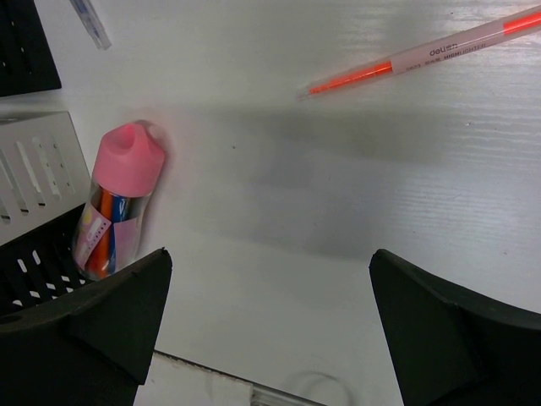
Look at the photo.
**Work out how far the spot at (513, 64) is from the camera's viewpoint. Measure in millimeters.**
About 155 mm

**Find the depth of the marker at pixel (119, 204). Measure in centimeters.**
About 23.1 cm

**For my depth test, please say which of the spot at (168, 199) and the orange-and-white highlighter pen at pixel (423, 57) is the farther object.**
The spot at (168, 199)

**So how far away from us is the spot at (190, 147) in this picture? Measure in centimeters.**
About 23.6 cm

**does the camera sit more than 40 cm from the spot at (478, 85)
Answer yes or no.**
No

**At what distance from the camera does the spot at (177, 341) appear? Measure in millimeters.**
About 342 mm

